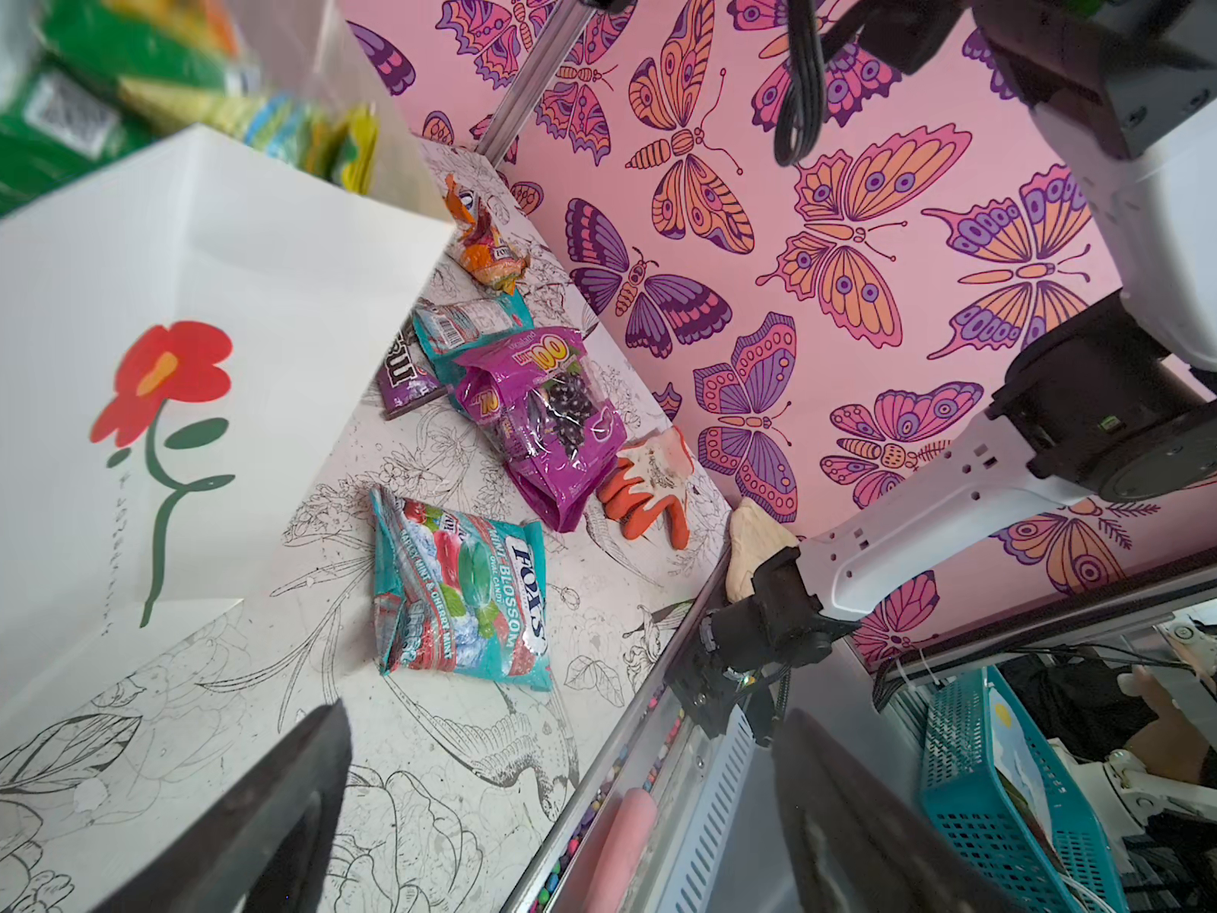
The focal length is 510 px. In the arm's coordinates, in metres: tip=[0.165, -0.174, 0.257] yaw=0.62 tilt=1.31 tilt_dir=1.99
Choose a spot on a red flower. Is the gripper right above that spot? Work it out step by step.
Red flower: pixel (169, 366)
Going straight down, the gripper lands at: (231, 884)
Error right in the image ≈ -0.093 m
Error up in the image ≈ 0.073 m
Image right, in the arm's axes = (cos(yaw), sin(yaw)) = (cos(0.62), sin(0.62)) = (0.814, 0.581)
Image up, in the arm's axes = (-sin(yaw), cos(yaw)) = (-0.581, 0.814)
Move = error right × image right + error up × image up = -0.093 × (0.814, 0.581) + 0.073 × (-0.581, 0.814) = (-0.118, 0.005) m
New position = tip + move = (0.165, -0.174) + (-0.118, 0.005) = (0.047, -0.169) m
Length of the move = √((-0.118)² + 0.005²) = 0.118 m
Lined up (within 0.02 m)? 0.118 ≥ 0.02, so no
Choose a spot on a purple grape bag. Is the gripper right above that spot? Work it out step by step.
Purple grape bag: pixel (529, 391)
Going straight down, the gripper lands at: (231, 884)
Error right in the image ≈ 0.096 m
Error up in the image ≈ 0.332 m
Image right, in the arm's axes = (cos(yaw), sin(yaw)) = (cos(0.62), sin(0.62)) = (0.814, 0.581)
Image up, in the arm's axes = (-sin(yaw), cos(yaw)) = (-0.581, 0.814)
Move = error right × image right + error up × image up = 0.096 × (0.814, 0.581) + 0.332 × (-0.581, 0.814) = (-0.115, 0.326) m
New position = tip + move = (0.165, -0.174) + (-0.115, 0.326) = (0.050, 0.152) m
Length of the move = √((-0.115)² + 0.326²) = 0.346 m
Lined up (within 0.02 m)? 0.346 ≥ 0.02, so no
